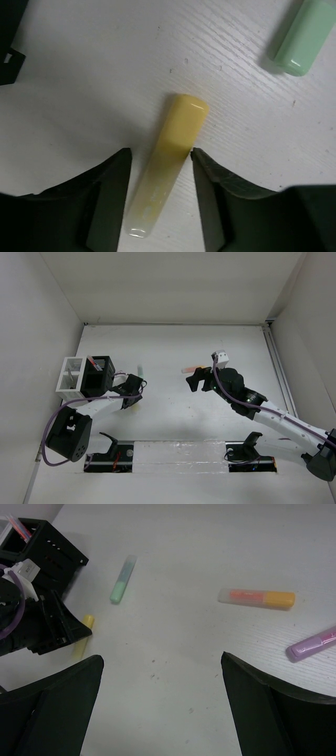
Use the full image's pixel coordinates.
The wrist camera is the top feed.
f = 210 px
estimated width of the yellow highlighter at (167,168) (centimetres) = 2.5
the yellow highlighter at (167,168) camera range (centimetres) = 14.6
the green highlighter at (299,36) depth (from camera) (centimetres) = 12.4
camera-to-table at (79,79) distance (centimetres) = 13.1
